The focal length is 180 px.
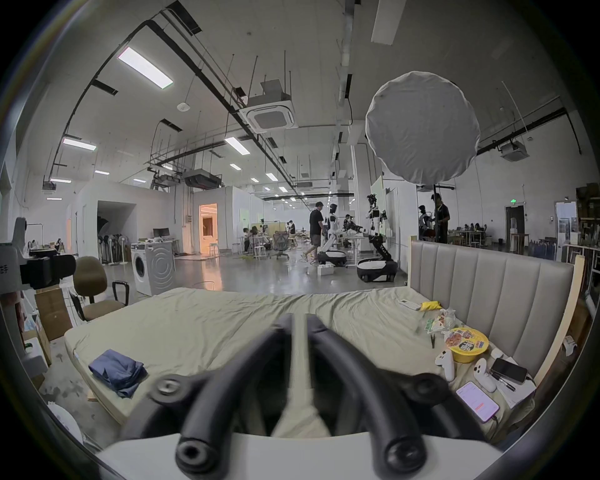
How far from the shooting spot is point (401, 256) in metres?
3.201

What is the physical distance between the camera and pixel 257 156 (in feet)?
23.969

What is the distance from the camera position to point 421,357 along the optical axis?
0.439 metres

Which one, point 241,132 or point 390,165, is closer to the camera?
point 390,165

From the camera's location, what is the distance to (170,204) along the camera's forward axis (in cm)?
659.6

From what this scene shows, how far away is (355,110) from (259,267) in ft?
20.006

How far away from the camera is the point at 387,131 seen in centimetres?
97.6

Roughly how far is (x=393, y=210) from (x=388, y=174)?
320.0cm

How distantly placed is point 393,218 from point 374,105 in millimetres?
3225

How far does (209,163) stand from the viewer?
22.608 ft

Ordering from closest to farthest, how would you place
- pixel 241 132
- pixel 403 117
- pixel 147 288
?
pixel 403 117, pixel 147 288, pixel 241 132

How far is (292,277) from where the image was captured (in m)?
3.620

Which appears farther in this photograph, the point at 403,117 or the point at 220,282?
the point at 220,282

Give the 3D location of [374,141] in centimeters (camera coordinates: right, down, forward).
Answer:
(53.2, -71.2, 107.8)

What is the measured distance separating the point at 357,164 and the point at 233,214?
537.8cm

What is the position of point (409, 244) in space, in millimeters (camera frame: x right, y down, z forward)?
(808, 35, 1157)

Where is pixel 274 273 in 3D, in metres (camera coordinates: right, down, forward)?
(-0.599, 0.774, 4.015)

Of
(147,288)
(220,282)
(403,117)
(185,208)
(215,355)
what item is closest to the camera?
(215,355)

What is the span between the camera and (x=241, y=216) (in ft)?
25.020

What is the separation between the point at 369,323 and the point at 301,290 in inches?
83.27

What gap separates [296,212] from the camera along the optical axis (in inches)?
300.73

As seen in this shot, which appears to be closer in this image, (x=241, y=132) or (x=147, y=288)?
(x=147, y=288)

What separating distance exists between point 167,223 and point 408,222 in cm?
870.0
